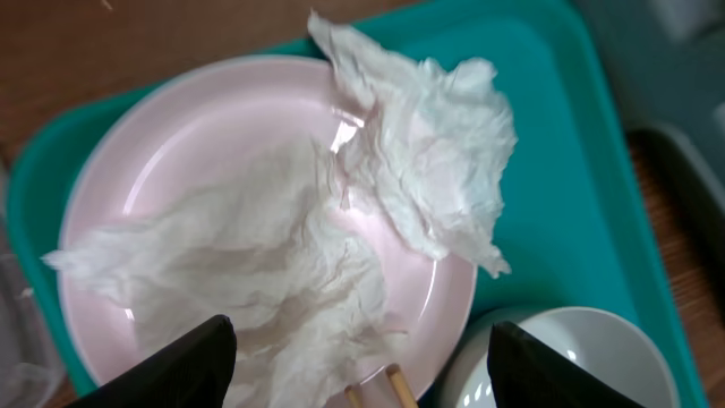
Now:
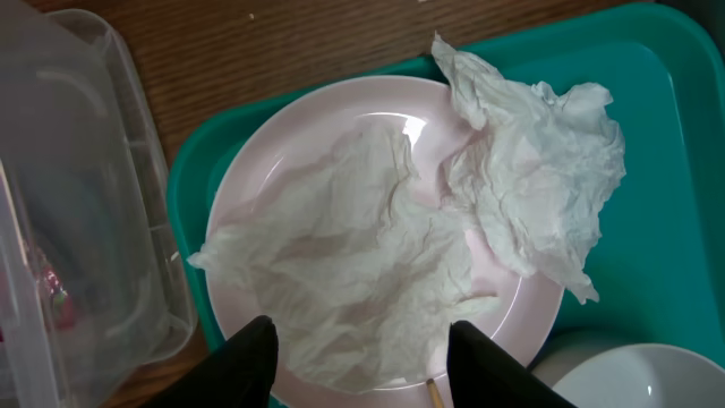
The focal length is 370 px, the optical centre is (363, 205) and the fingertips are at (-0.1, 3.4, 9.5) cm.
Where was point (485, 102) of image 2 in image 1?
[370, 77]
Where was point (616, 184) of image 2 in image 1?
[510, 151]
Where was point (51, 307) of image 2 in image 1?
out of view
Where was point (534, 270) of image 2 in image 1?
[446, 251]
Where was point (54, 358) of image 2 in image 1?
out of view
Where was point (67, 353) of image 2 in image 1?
out of view
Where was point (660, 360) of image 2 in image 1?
[575, 323]
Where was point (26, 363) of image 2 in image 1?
out of view
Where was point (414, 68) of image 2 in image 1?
[294, 51]
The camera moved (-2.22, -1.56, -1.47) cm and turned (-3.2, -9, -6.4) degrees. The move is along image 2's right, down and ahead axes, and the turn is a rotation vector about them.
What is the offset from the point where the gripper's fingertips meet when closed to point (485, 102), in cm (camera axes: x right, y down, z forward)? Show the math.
Same point in image 1: (370, 77)
Lens distortion: small
Corrected for the turn = (370, 77) rotated by (3.2, 9, 6.4) degrees = (446, 56)
Shift in y = 56 − 102 = -46 px
Pixels from centre = 56 − 205 = -149 px
Depth = (focal length × move down − pixels from centre × move ahead) ÷ shift = (370 × (-1.56) − (-149) × (-1.47)) ÷ (-46) = (-577.2 − 219.03) ÷ (-46) = -796.23 ÷ (-46) = 17.3 cm
Right of the camera = (x − centre x) × depth ÷ focal length = (485 − 363) × 17.3 ÷ 370 = 5.7 cm
Down from the camera = (y − centre y) × depth ÷ focal length = (102 − 205) × 17.3 ÷ 370 = -4.8 cm
Offset = (right, down, depth) − fingertips = (5.7, -4.8, 17.3) − (-0.1, 3.4, 9.5) = (5.8, -8.2, 7.8) cm
Between the fingers? no
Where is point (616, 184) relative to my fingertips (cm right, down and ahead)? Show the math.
Same point in image 1: (510, 151)
Lens distortion: small
Corrected for the turn = (510, 151) rotated by (3.2, 9, 6.4) degrees = (591, 146)
Shift in y = 146 − 184 = -38 px
Pixels from centre = 146 − 205 = -59 px
Depth = (focal length × move down − pixels from centre × move ahead) ÷ shift = (370 × (-1.56) − (-59) × (-1.47)) ÷ (-38) = (-577.2 − 86.73) ÷ (-38) = -663.93 ÷ (-38) = 17.5 cm
Right of the camera = (x − centre x) × depth ÷ focal length = (616 − 363) × 17.5 ÷ 370 = 12.0 cm
Down from the camera = (y − centre y) × depth ÷ focal length = (184 − 205) × 17.5 ÷ 370 = -1.0 cm
Offset = (right, down, depth) − fingertips = (12.0, -1.0, 17.5) − (-0.1, 3.4, 9.5) = (12.1, -4.4, 8.0) cm
Between the fingers? no
